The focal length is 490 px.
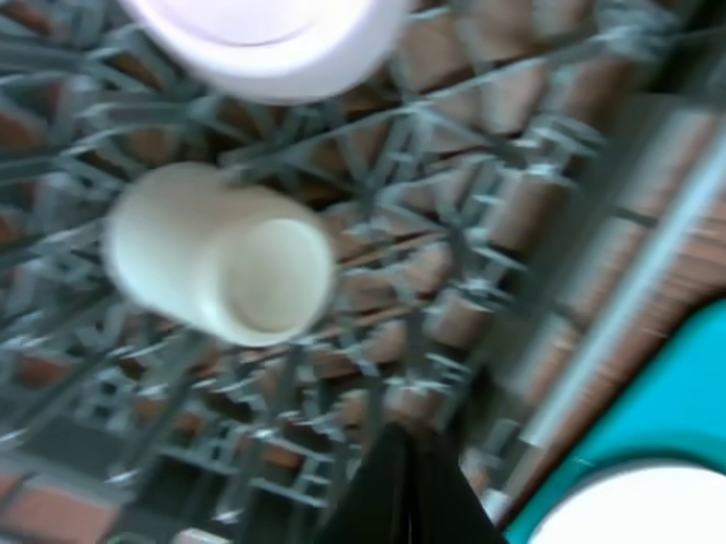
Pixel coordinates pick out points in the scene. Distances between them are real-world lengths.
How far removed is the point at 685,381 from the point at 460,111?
230 millimetres

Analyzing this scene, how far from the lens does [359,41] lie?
187 millimetres

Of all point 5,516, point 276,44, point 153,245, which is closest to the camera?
point 276,44

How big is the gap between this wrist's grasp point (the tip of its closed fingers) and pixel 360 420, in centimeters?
24.1

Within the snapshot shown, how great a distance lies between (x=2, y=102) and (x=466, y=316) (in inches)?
10.72

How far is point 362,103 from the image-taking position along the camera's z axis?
25.7 centimetres

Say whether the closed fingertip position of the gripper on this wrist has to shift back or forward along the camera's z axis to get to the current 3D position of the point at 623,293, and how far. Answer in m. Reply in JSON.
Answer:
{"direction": "forward", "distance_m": 0.092}

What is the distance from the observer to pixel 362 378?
1.007ft

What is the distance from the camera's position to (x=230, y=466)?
13.15 inches

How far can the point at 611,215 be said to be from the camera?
0.713ft

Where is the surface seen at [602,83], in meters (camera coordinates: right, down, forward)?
(0.128, -0.101, 0.251)

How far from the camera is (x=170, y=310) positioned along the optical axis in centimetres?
19.9

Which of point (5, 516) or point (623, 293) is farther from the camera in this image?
point (5, 516)

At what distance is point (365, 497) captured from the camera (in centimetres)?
6.5

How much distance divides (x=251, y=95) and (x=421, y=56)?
96 mm

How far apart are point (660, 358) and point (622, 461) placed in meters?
0.081

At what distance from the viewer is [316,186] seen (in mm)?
273

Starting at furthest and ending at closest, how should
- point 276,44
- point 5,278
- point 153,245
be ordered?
1. point 5,278
2. point 153,245
3. point 276,44

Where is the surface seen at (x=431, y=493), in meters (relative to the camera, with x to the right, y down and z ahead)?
(0.009, 0.030, 0.065)

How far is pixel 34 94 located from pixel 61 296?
0.108 m

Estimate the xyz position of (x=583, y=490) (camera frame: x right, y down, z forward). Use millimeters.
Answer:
(150, 149, 319)

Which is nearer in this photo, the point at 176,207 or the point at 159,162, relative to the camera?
the point at 176,207

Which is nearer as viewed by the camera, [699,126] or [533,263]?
[699,126]

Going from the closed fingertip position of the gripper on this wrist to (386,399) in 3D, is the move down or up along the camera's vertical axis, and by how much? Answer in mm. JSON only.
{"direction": "down", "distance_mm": 42}

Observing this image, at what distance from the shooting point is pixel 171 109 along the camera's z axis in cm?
25.5

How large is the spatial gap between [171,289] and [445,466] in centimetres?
14.6

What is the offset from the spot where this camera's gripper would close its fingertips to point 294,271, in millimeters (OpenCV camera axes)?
(-35, -34, 101)
